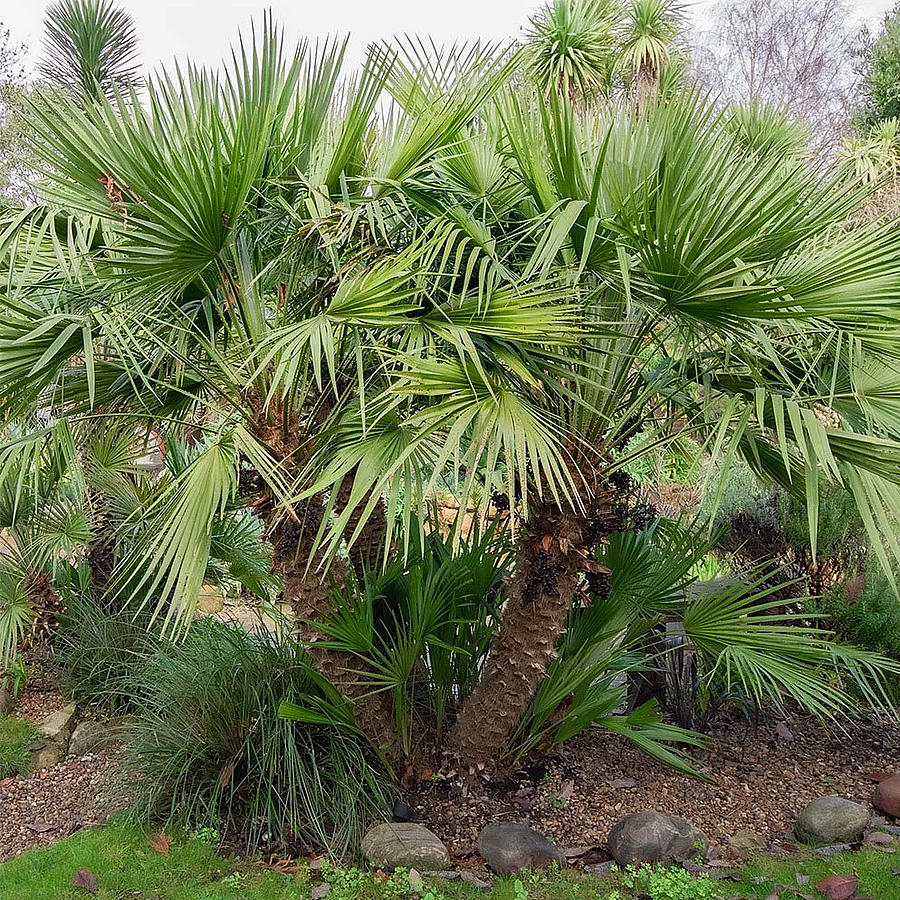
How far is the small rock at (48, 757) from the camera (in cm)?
492.2
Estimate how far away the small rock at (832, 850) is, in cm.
387.7
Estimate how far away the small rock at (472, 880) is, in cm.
360.2
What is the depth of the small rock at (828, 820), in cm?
397.1
